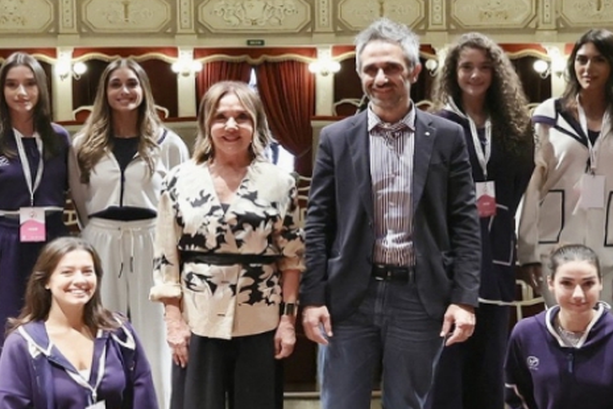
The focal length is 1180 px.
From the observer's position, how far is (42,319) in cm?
387

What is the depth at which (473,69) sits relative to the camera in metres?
4.33

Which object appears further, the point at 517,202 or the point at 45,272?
the point at 517,202

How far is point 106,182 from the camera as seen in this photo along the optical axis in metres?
4.56

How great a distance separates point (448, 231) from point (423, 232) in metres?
0.13

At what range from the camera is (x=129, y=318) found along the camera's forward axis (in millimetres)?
4668

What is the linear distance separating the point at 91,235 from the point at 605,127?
6.62 feet

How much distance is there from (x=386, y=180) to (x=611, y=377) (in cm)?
97

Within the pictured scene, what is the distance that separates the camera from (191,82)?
17.6m

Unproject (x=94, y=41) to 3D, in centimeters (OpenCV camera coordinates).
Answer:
(-299, -230, 1650)

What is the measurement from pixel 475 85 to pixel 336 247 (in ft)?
3.20

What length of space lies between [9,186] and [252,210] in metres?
1.37

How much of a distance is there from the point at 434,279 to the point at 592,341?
1.91 feet

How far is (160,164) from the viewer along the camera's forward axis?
459 centimetres

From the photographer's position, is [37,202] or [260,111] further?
[37,202]

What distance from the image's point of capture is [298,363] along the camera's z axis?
7002 mm

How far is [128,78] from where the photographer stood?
445cm

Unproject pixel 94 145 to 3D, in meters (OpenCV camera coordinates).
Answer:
(-0.82, -0.23, 4.52)

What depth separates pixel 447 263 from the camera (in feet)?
12.3

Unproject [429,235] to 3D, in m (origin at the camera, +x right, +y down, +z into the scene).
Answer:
(0.38, 0.10, 3.71)

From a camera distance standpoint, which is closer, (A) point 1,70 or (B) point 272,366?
(B) point 272,366
